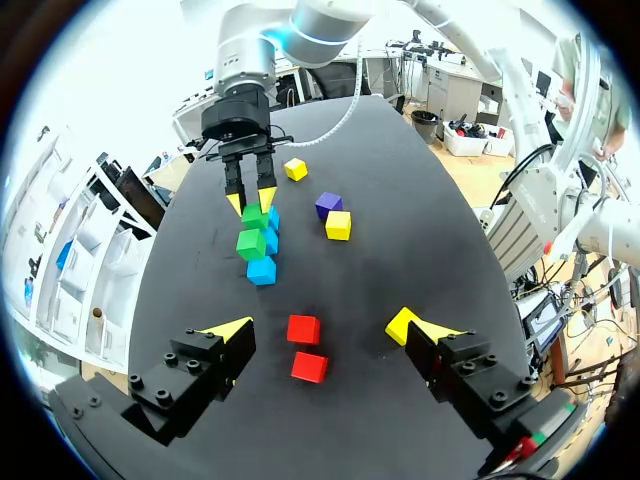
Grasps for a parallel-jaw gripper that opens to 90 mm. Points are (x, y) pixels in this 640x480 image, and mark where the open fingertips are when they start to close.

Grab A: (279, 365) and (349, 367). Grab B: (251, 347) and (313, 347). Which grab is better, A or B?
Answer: A

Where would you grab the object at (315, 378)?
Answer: [[291, 362], [336, 372]]

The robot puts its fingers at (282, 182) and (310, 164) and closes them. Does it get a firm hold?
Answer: Yes

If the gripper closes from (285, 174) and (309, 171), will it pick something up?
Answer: Yes

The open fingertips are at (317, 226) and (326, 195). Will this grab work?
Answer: Yes

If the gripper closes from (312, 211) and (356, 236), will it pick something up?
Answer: Yes

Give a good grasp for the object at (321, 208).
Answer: [[312, 231], [358, 210]]

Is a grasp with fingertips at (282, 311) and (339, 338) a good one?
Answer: Yes

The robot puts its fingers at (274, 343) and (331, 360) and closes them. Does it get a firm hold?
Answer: No

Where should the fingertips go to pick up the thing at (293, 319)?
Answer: [[286, 329], [328, 335]]

